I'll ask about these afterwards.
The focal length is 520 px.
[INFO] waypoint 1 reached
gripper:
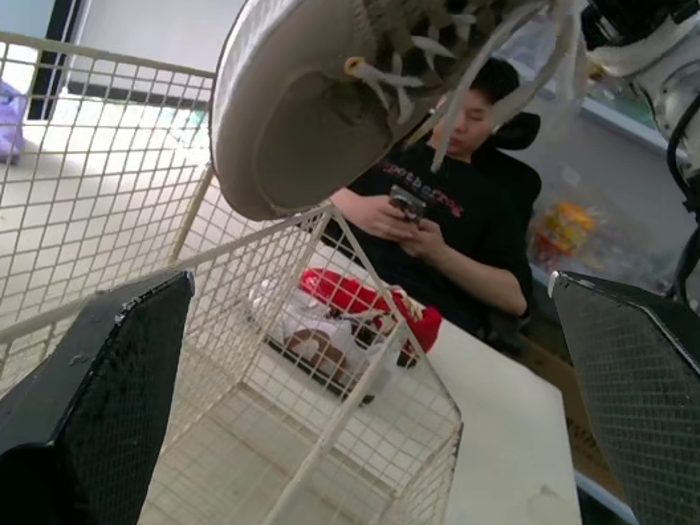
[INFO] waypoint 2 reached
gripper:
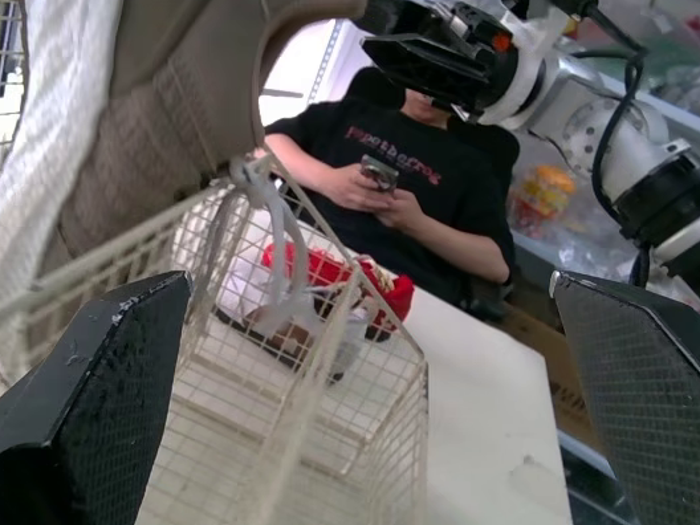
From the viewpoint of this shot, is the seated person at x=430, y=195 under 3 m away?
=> Yes.
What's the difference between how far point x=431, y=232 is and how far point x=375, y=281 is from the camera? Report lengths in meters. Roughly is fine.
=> 0.52 m.
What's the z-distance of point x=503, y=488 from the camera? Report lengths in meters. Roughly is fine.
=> 0.44 m.
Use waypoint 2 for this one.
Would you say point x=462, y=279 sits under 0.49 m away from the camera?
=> No.
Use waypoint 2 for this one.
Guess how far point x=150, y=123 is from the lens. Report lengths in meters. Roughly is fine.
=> 0.17 m.
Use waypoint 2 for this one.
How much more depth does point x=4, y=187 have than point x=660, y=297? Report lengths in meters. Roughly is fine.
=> 0.11 m.
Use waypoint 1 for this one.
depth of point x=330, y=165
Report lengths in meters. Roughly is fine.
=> 0.24 m.
